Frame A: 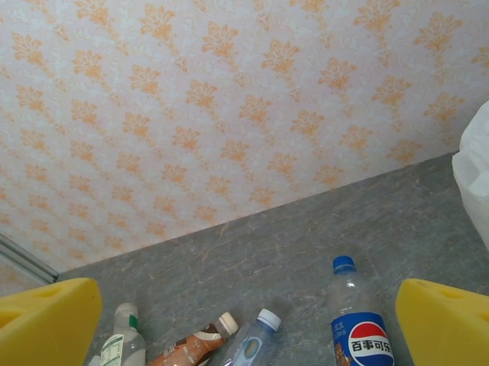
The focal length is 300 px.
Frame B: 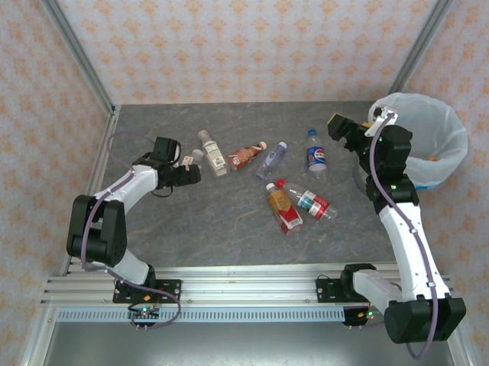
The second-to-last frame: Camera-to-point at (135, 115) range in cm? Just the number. 53.7
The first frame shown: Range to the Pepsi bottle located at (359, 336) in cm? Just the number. 33.8
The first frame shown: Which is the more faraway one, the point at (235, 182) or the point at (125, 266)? point at (125, 266)
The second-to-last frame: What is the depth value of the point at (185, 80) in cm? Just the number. 49.0
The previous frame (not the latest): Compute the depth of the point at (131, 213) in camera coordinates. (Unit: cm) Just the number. 70.1
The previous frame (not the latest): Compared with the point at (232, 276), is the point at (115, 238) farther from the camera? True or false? True.
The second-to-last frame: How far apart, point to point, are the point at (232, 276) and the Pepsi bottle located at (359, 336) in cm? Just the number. 27.3
